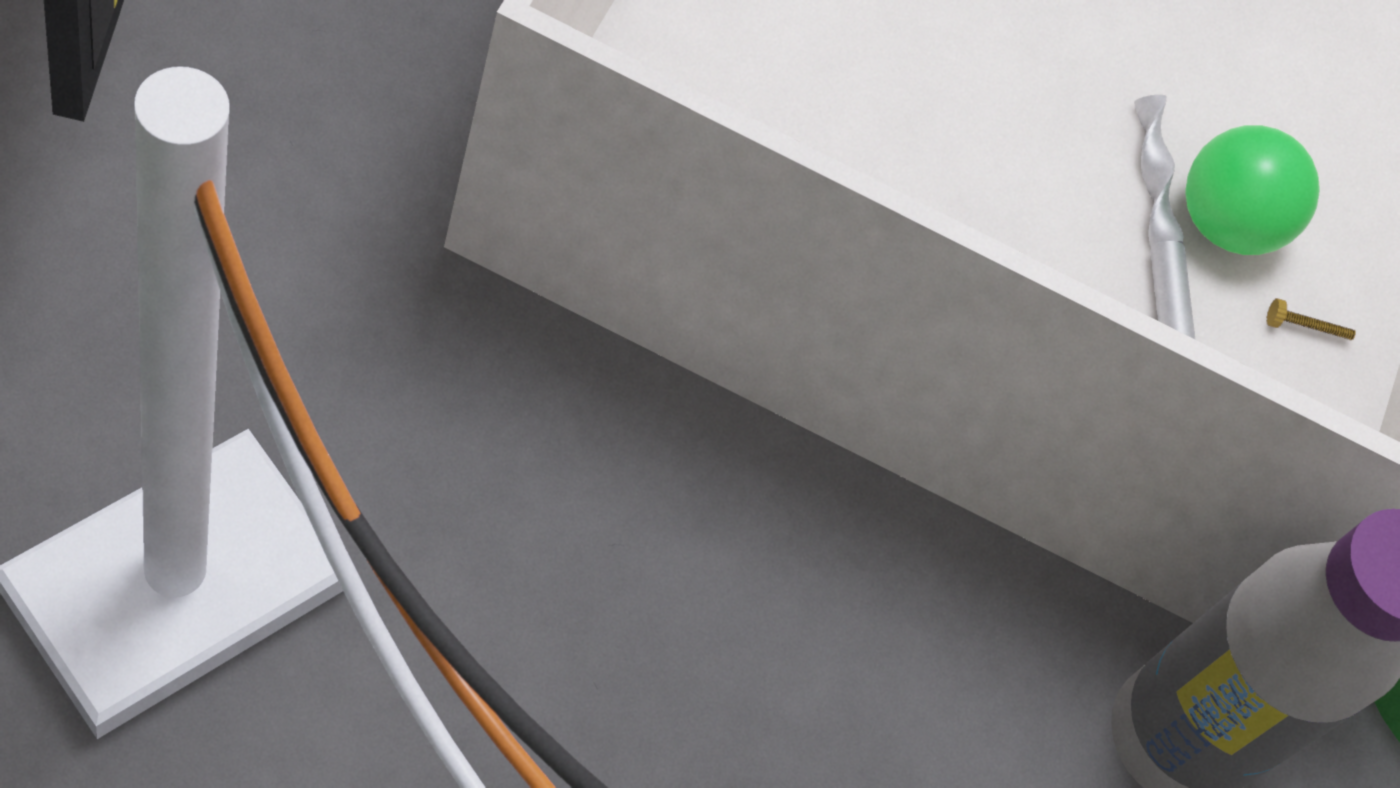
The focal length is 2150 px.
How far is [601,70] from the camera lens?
556 mm

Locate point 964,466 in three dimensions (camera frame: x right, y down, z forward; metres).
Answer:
(0.079, 0.022, 0.638)

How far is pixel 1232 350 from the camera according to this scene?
702mm

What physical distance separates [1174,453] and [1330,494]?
0.043m

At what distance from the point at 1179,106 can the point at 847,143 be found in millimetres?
125

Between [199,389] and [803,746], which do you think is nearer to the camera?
[199,389]

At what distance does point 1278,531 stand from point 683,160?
196 millimetres

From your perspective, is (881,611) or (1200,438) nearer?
(1200,438)

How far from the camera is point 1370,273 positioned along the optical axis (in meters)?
0.729

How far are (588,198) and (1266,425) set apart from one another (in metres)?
0.196

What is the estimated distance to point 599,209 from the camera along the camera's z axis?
0.607 meters

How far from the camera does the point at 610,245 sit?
62.0 centimetres

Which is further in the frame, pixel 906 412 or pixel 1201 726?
pixel 906 412

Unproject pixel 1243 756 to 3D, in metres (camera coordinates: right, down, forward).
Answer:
(0.149, 0.099, 0.587)

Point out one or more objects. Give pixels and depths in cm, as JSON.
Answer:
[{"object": "bolt", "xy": [1283, 314], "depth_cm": 70.2}]

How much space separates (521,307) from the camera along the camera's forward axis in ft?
2.146

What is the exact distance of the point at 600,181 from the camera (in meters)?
0.596

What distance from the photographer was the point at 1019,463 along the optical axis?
0.624 metres
